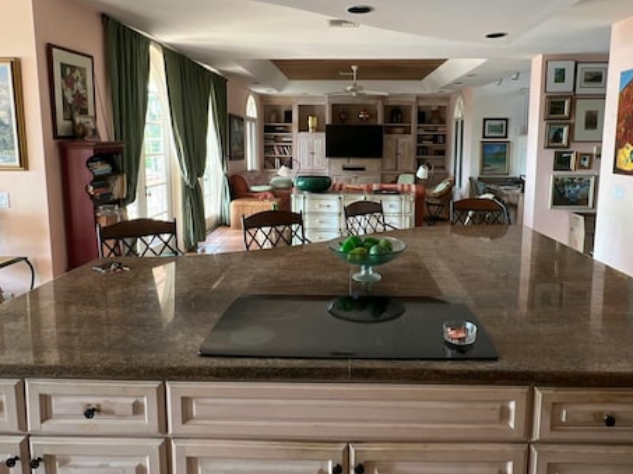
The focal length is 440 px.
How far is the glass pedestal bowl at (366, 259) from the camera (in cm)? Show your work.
Endpoints: (329, 248), (405, 245)
Physical size: about 28.9 cm
Size in pixels = sqrt((405 - 329)^2 + (248 - 245)^2) = 76 px
Distance = focal length * physical size / size in pixels = 440 * 28.9 / 76 = 167.3 cm
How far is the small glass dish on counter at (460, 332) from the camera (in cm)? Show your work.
Endpoints: (442, 333), (477, 333)
Physical size: about 10.0 cm
Size in pixels = 477 - 442 = 35 px
Distance = focal length * physical size / size in pixels = 440 * 10.0 / 35 = 125.7 cm
